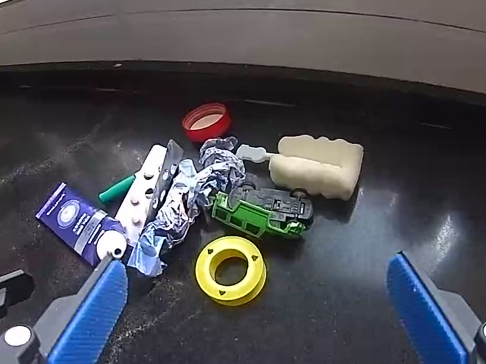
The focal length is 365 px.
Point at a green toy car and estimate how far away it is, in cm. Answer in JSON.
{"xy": [263, 213], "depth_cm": 29.5}
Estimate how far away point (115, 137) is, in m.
0.43
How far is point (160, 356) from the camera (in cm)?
26.3
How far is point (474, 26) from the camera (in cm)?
27.1
